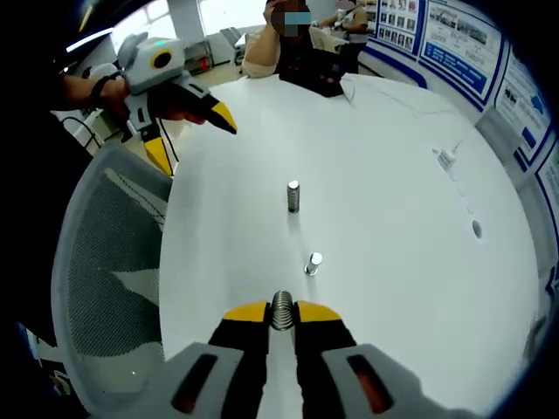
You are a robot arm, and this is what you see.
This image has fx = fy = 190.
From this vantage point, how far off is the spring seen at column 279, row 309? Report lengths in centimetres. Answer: I'd say 10.5 centimetres.
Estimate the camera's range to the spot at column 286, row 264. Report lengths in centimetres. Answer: Looks like 22.5 centimetres.
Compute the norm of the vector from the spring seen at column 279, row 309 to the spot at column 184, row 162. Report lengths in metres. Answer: That's roughly 0.341 metres.
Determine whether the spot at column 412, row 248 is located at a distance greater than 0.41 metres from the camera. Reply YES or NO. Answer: NO
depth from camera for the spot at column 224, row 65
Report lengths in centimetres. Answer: Close to 293.5 centimetres.
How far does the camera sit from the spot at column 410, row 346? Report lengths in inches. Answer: Estimated at 6.1 inches.
